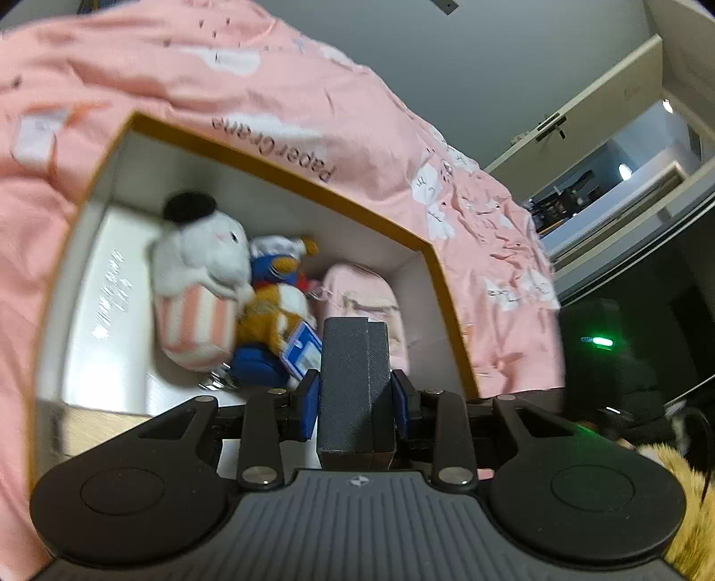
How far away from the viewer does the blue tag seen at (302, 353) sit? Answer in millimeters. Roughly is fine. 224 millimetres
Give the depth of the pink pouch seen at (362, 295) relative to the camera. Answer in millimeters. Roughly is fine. 306 millimetres
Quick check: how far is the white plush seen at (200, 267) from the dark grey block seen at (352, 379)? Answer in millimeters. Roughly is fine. 124 millimetres
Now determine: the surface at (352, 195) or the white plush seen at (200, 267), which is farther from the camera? the surface at (352, 195)
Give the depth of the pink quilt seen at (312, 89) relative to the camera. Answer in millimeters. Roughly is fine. 408 millimetres
